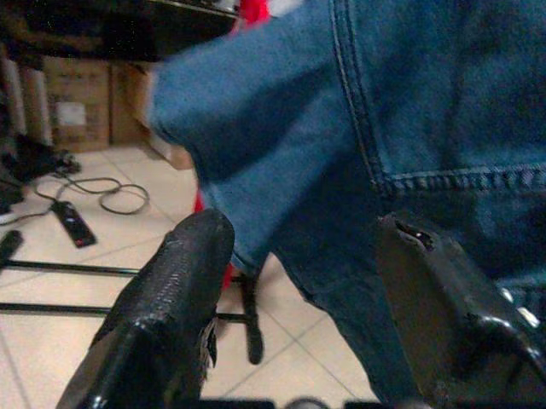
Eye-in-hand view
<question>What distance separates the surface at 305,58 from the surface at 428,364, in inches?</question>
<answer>About 6.0 in, straight-line.</answer>
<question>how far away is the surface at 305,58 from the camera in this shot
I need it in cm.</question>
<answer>Depth: 17.7 cm.</answer>
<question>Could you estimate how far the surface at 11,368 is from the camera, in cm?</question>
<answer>That's 71.0 cm.</answer>
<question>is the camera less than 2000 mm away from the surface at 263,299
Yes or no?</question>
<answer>yes</answer>
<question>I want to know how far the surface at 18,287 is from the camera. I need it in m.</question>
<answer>The camera is 0.846 m from the surface at 18,287.</answer>
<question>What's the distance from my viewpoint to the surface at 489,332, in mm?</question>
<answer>The depth is 57 mm.</answer>
